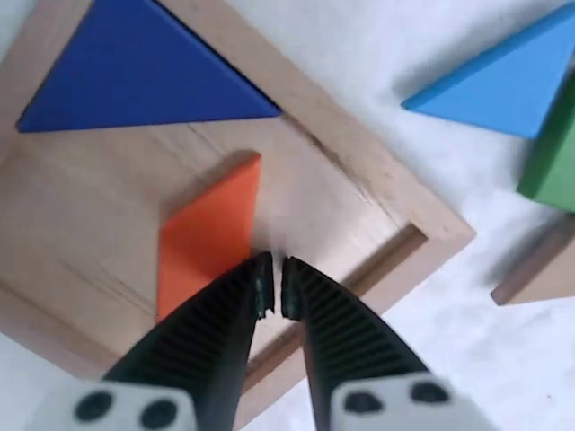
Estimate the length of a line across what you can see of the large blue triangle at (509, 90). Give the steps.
Physical size ≈ 2.6 cm
Edges: (486, 51), (536, 135)
Size in pixels = √((536 - 486)² + (135 - 51)²) = 98 px
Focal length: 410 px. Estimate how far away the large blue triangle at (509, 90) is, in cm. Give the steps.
Distance = focal length × physical size / size in pixels = 410 × 2.6 / 98 = 10.9 cm
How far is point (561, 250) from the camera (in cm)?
12.1
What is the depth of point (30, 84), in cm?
11.4
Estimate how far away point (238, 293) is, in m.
0.111
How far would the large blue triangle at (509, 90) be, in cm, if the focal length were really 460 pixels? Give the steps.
Distance = focal length × physical size / size in pixels = 460 × 2.6 / 98 = 12.2 cm
